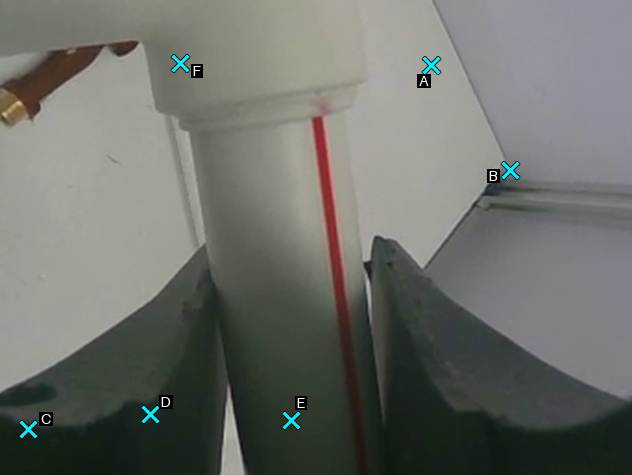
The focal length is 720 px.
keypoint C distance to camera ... 1.7 inches.
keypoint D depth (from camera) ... 2.9 inches.
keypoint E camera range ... 4.8 inches.
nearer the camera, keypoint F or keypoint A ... Keypoint F.
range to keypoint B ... 31.9 inches.
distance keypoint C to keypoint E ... 3.3 inches.
